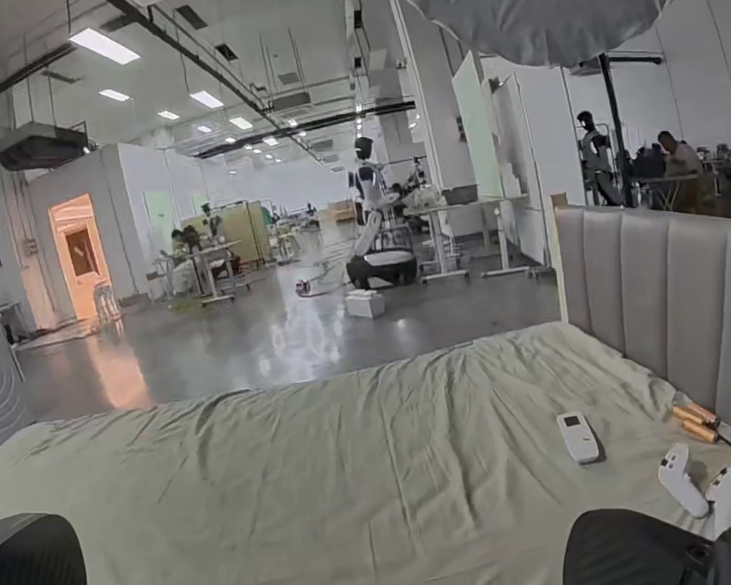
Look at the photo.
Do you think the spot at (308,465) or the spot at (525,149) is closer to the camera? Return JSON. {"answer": "spot at (308,465)"}
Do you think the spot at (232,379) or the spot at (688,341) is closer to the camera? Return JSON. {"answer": "spot at (688,341)"}
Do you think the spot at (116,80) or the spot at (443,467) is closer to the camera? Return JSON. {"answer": "spot at (443,467)"}
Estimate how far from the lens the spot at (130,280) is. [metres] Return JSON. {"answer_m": 6.80}
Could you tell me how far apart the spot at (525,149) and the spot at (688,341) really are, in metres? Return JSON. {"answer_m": 3.30}
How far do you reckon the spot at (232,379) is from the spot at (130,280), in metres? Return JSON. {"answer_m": 5.22}
